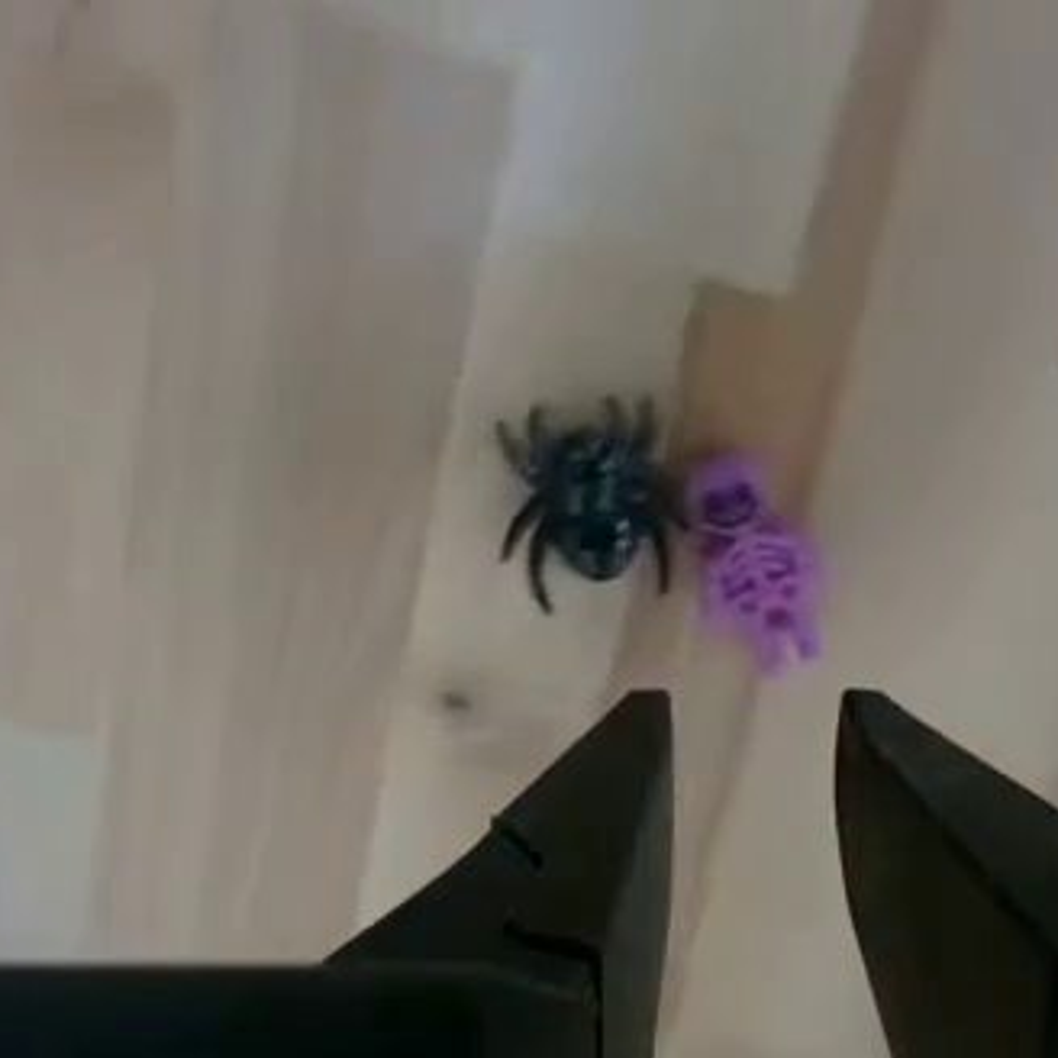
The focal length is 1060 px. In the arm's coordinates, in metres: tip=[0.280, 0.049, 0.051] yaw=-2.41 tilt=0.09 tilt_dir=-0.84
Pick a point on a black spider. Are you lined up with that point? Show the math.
Black spider: pixel (588, 501)
Spot straight below the gripper: (741, 603)
Offset right in the image ≈ -0.024 m
Offset up in the image ≈ 0.016 m
Image right, in the arm's axes = (cos(yaw), sin(yaw)) = (cos(-2.41), sin(-2.41)) = (-0.744, -0.668)
Image up, in the arm's axes = (-sin(yaw), cos(yaw)) = (0.668, -0.744)
Move = offset right · image right + offset up · image up = -0.024 · (-0.744, -0.668) + 0.016 · (0.668, -0.744) = (0.029, 0.004) m
Goal = tip + move = (0.280, 0.049) + (0.029, 0.004) = (0.309, 0.053) m
Distance to move = √(0.029² + 0.004²) = 0.029 m
Lined up (within 0.02 m)? 0.029 ≥ 0.02, so no
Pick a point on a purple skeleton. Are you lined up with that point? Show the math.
Purple skeleton: pixel (762, 566)
Spot straight below the gripper: (741, 603)
Offset right in the image ≈ 0.003 m
Offset up in the image ≈ 0.006 m
Image right, in the arm's axes = (cos(yaw), sin(yaw)) = (cos(-2.41), sin(-2.41)) = (-0.744, -0.668)
Image up, in the arm's axes = (-sin(yaw), cos(yaw)) = (0.668, -0.744)
Move = offset right · image right + offset up · image up = 0.003 · (-0.744, -0.668) + 0.006 · (0.668, -0.744) = (0.002, -0.006) m
Goal = tip + move = (0.280, 0.049) + (0.002, -0.006) = (0.282, 0.043) m
Distance to move = √(0.002² + (-0.006)²) = 0.006 m
Lined up (within 0.02 m)? 0.006 < 0.02, so yes
